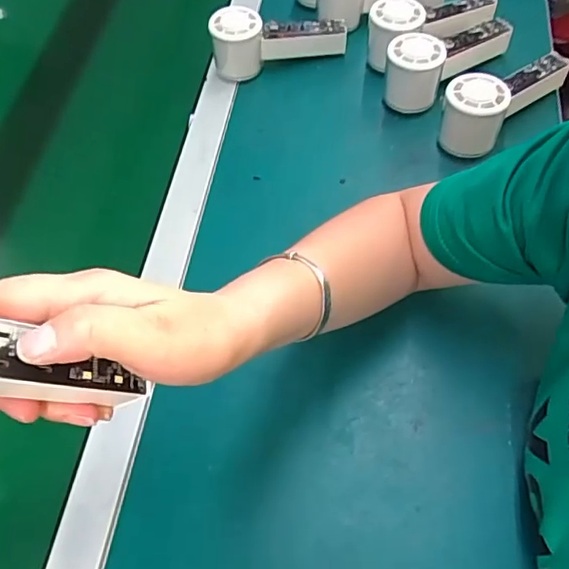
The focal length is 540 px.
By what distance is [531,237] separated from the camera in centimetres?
31.1

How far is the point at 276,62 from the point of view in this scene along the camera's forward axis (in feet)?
2.073

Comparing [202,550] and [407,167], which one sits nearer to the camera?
[202,550]

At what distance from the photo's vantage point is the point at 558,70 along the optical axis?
0.545 m

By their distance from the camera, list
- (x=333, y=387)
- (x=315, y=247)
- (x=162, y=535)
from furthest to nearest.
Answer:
(x=333, y=387) > (x=162, y=535) > (x=315, y=247)

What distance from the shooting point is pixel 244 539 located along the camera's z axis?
1.284 ft

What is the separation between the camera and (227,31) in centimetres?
58.4

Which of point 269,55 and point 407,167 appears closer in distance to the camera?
point 407,167

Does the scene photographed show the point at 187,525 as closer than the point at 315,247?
No

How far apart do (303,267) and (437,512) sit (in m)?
0.210

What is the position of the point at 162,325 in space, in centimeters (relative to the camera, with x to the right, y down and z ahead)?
(-5.1, 1.7, 23.0)

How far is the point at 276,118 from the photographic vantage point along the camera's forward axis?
0.605m

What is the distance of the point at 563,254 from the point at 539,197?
34mm

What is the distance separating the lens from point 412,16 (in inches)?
22.39

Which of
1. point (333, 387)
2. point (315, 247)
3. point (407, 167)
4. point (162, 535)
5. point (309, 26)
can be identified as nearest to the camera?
point (315, 247)

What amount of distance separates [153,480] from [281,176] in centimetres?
31.5

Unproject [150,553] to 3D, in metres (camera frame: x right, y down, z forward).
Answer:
(-0.094, 0.189, 0.381)

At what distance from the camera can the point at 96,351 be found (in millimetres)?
216

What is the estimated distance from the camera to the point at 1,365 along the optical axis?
21.4 centimetres

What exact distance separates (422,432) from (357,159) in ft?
0.942

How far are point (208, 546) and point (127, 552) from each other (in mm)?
55

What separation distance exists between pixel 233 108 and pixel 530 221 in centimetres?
40.8

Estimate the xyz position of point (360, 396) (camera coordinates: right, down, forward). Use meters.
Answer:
(0.061, 0.090, 0.431)
